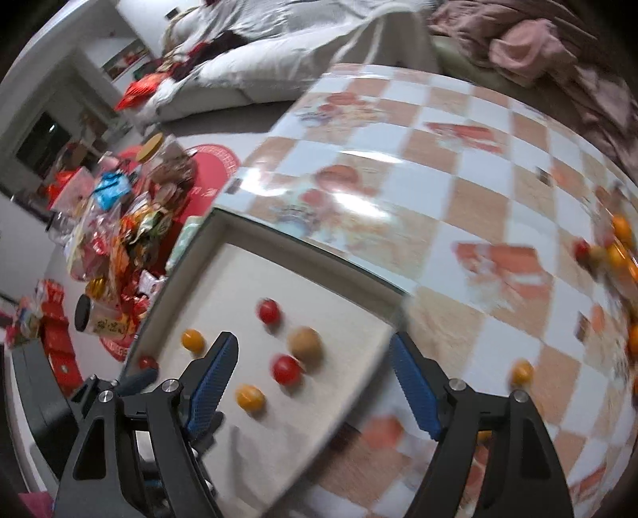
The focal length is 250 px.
Could you tell me whether the red cherry tomato at column 286, row 371 would fit into a gap 0.4 in wide?
A: Yes
B: No
Answer:
B: No
